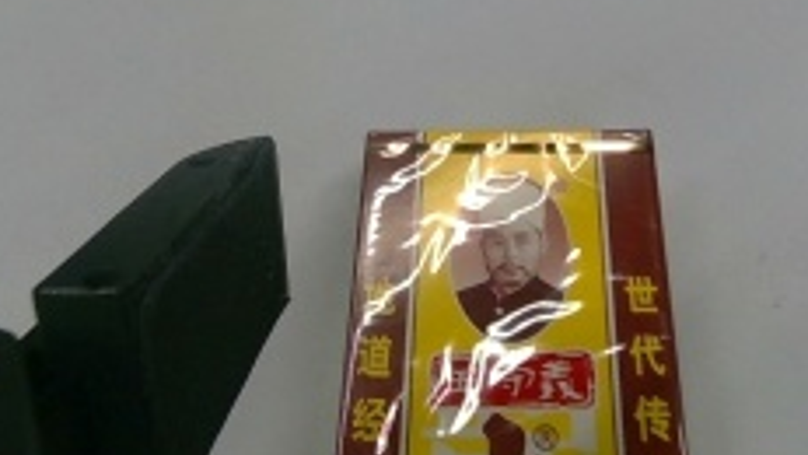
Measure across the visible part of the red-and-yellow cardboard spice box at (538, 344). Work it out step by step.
True size ≈ 5.7 cm
Edges: (348, 344), (673, 344)
Size in the image = 673 - 348 = 325 px
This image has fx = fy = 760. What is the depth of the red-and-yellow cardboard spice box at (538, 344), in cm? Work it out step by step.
Depth = focal length × true size / size in the image = 760 × 5.7 / 325 = 13.3 cm
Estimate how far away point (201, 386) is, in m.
0.073
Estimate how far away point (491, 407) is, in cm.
12.8
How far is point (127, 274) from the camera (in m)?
0.066
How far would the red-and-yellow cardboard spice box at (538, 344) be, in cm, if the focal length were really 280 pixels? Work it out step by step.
Depth = focal length × true size / size in the image = 280 × 5.7 / 325 = 4.9 cm
